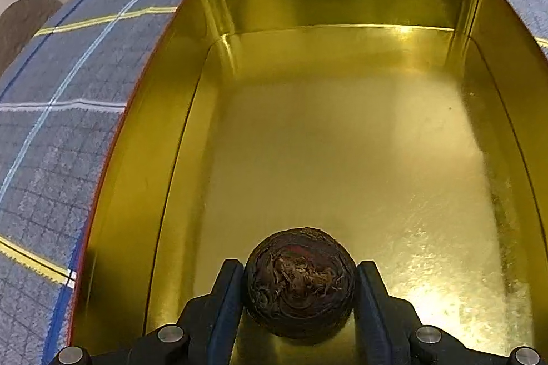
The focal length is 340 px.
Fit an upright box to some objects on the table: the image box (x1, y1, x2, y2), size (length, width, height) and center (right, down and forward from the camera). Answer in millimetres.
1. dark brown walnut: [243, 228, 357, 340]; [36, 35, 31]; [10, 37, 116] mm

